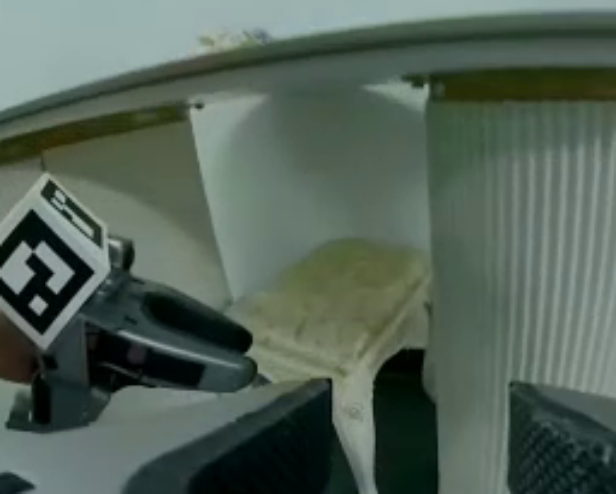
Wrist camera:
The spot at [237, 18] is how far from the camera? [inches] It's 28.7 in away.
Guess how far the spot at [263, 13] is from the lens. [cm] That's 70.3 cm.
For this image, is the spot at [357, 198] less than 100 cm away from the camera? yep
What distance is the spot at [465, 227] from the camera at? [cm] It's roughly 28.8 cm from the lens.
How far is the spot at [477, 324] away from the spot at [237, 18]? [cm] 77.7 cm or so.
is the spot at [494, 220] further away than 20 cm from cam yep
